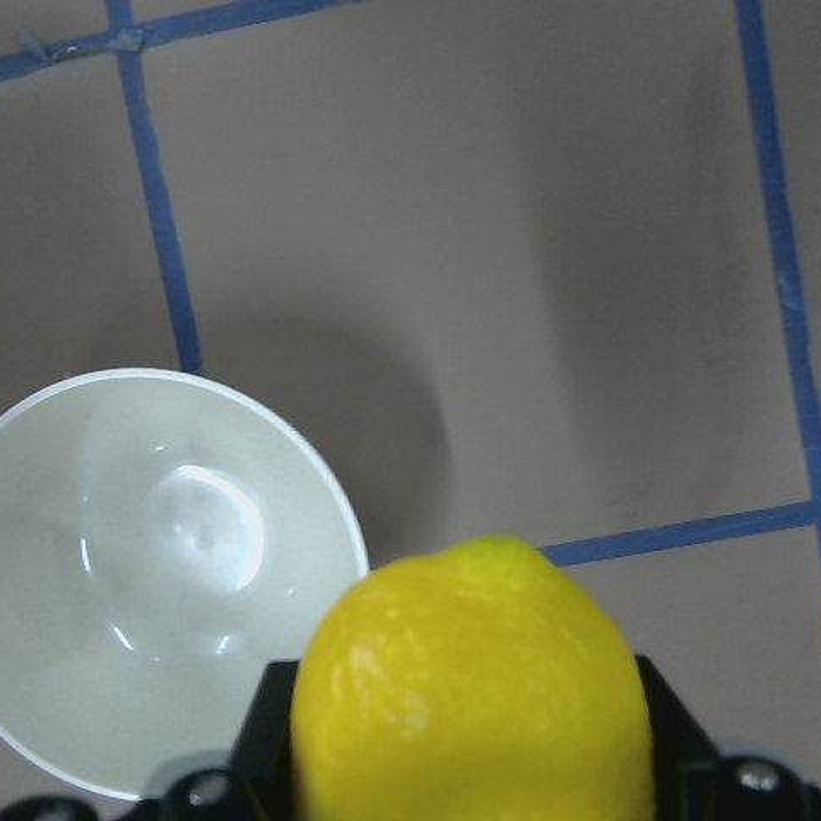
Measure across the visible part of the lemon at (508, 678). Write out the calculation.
True size ≈ 5.7 cm
Opposite edges: (298, 678), (638, 678)
Size in the image = 638 - 298 = 340 px
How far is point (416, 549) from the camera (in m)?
0.337
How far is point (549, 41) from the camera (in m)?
0.312
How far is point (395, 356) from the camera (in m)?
0.328
